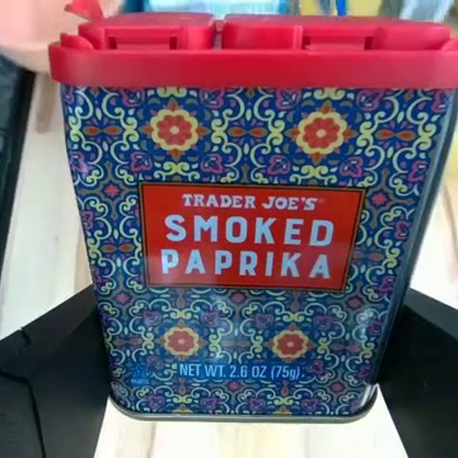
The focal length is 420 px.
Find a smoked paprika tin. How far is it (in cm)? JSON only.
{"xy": [258, 125], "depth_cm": 6.1}
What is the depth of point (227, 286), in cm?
7.6
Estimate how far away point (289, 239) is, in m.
0.07
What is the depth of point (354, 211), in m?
0.07
